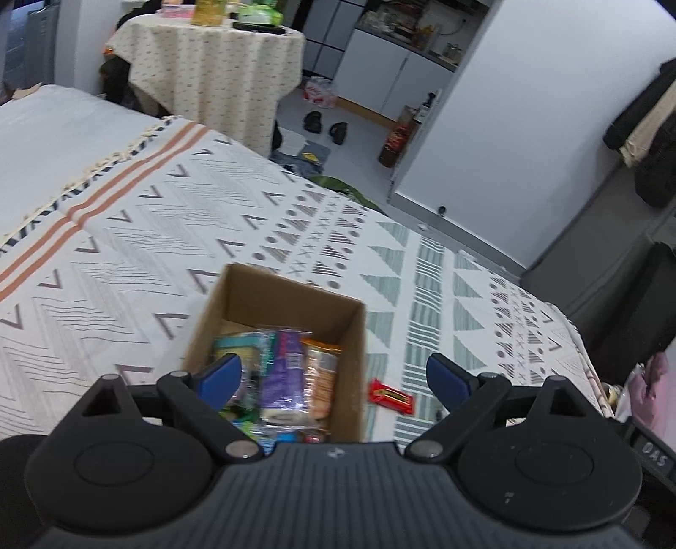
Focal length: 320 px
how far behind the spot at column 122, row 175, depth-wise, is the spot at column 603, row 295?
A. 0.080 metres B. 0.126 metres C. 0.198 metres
B.
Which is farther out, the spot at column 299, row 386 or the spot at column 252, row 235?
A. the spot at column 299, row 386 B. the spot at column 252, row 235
B.
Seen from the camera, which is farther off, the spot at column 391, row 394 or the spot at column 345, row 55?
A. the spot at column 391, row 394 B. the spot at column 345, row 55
B.
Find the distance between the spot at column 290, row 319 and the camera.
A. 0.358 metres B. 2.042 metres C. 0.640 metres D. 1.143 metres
A.
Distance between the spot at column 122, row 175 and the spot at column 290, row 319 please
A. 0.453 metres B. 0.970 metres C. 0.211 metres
A.
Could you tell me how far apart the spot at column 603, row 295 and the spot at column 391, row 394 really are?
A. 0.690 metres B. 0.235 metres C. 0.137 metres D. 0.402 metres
A.
